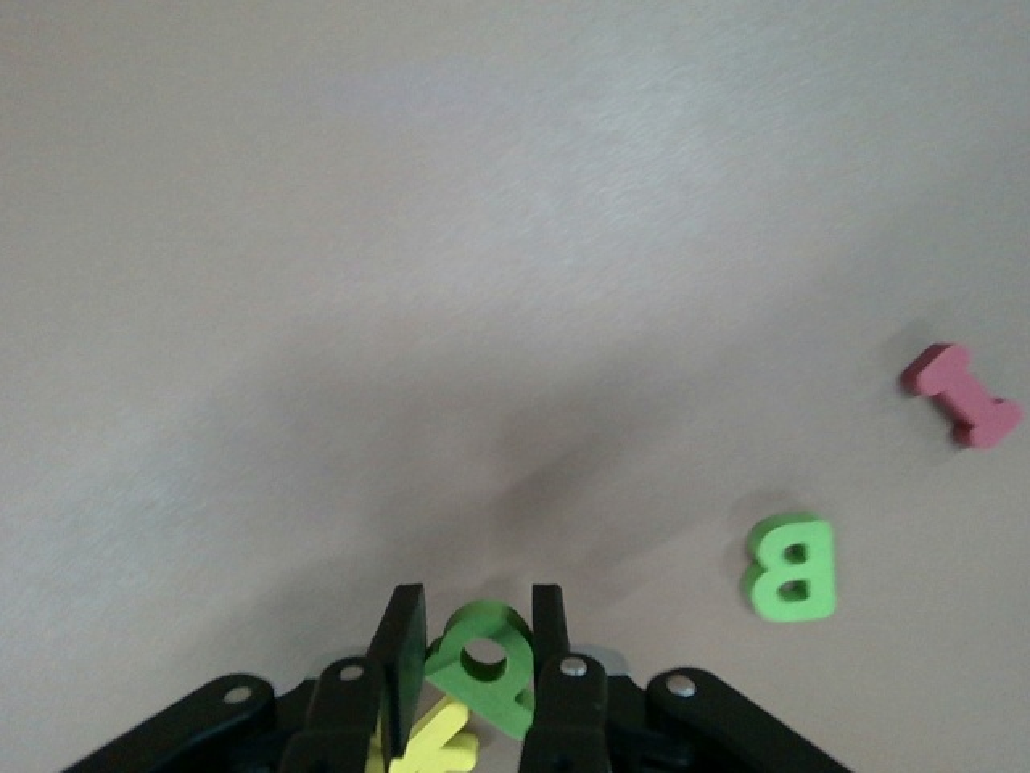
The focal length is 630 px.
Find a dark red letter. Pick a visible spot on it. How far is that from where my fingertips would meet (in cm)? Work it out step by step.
Where the fingertips would meet: pixel (477, 615), depth ~ 16.4 cm
Dark red letter: pixel (961, 395), depth ~ 17.7 cm
Ahead = object depth - fingertip depth = 17.7 - 16.4 = 1.3 cm
Right of the fingertips ~ 13.8 cm
Down from the fingertips ~ -5.8 cm
Straight-line distance = sqrt(ahead**2 + right**2 + down**2) = sqrt(1.3**2 + 13.8**2 + (-5.8)**2) = 15.0 cm
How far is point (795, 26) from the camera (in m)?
0.170
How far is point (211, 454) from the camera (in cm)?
18.6
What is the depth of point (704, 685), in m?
0.107
